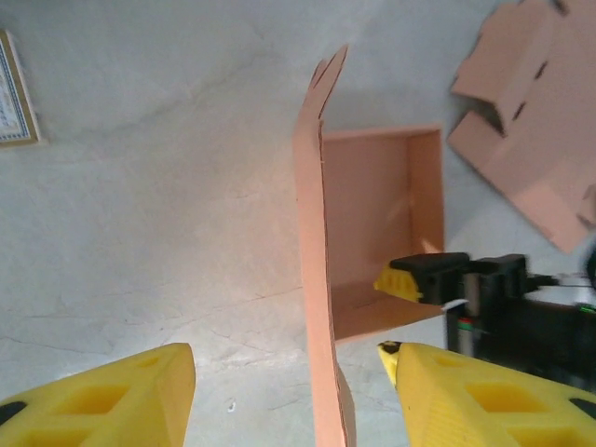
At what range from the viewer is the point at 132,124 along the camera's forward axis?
235mm

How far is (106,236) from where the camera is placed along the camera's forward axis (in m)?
0.24

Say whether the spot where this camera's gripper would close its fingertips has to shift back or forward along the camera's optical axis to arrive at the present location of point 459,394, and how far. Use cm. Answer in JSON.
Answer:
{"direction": "back", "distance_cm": 2.8}

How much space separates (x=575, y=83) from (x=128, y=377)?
462 millimetres

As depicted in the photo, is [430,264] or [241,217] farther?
[241,217]

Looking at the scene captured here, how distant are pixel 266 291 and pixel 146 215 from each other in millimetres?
106

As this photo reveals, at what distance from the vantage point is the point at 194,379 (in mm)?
95

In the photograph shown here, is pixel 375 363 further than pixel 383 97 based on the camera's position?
Yes

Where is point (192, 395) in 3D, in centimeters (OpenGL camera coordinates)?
(-2.6, -4.3, -9.2)

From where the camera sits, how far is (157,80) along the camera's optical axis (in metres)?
0.24

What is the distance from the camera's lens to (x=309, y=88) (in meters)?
0.25

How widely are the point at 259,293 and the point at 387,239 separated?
12.3cm

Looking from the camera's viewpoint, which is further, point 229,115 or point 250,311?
point 250,311

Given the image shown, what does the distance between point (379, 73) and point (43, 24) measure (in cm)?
23.2

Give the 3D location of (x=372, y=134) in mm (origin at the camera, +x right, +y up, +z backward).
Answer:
(63, 72, -291)

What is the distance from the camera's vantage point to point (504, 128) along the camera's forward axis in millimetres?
329

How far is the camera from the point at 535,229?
39.6cm

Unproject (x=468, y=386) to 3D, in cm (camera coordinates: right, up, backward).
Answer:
(3.3, -3.1, -6.9)

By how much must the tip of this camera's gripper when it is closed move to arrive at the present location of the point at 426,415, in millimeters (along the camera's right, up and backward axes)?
(27, -4, 18)

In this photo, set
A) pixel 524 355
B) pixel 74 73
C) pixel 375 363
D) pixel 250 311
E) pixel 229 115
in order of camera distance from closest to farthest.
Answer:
1. pixel 524 355
2. pixel 74 73
3. pixel 229 115
4. pixel 250 311
5. pixel 375 363

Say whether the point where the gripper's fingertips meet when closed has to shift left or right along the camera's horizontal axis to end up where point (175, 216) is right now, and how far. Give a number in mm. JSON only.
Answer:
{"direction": "left", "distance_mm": 82}

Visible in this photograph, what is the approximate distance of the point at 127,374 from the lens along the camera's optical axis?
0.07 m

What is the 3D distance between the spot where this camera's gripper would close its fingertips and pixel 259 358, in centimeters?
21.5

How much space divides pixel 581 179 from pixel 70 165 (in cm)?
47.6

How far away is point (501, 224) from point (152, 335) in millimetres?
345

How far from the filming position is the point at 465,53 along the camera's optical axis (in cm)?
32.6

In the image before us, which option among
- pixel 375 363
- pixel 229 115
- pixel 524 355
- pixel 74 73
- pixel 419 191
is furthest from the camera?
pixel 375 363
